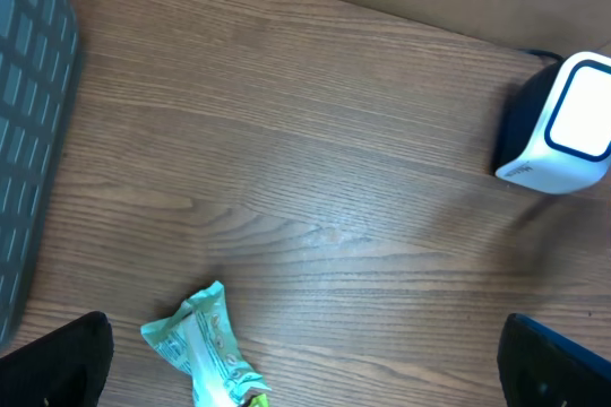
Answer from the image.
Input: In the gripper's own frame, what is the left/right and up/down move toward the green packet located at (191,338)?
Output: left 9.2 centimeters / down 16.8 centimeters
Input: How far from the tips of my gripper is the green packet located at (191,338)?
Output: approx 24.9 centimeters
